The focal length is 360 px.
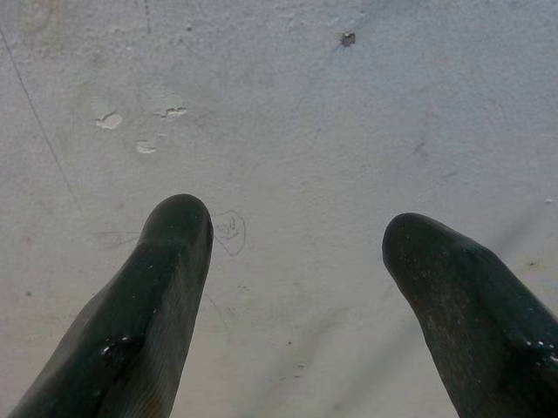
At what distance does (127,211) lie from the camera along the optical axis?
0.922ft

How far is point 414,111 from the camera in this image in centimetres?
23.7

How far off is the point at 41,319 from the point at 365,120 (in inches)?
14.36

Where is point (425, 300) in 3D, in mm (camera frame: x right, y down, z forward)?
(34, 22, 83)

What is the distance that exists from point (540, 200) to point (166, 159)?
28.7cm

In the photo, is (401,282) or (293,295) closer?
(401,282)

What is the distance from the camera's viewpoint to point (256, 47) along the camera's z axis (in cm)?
21.5

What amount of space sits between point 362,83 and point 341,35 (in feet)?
0.106

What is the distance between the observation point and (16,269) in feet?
1.042

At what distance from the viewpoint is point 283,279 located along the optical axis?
12.70 inches

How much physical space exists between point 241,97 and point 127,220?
0.458 ft

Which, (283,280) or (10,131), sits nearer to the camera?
(10,131)

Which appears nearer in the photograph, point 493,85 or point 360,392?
point 493,85

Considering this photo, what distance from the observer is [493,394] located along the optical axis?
0.061 metres

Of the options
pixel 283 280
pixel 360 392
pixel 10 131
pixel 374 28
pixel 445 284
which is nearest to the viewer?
pixel 445 284

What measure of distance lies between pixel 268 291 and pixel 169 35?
224 mm

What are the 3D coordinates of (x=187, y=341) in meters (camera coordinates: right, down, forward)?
(-0.021, 0.030, 0.079)

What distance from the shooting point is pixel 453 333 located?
7.1 centimetres

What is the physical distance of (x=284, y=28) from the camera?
0.209 meters

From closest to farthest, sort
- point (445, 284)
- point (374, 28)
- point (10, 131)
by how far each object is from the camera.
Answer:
point (445, 284), point (374, 28), point (10, 131)

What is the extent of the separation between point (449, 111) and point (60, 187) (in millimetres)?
287

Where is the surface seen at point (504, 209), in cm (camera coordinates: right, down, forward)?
(17.6, 0.1, 28.0)

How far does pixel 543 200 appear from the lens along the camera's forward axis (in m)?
0.276
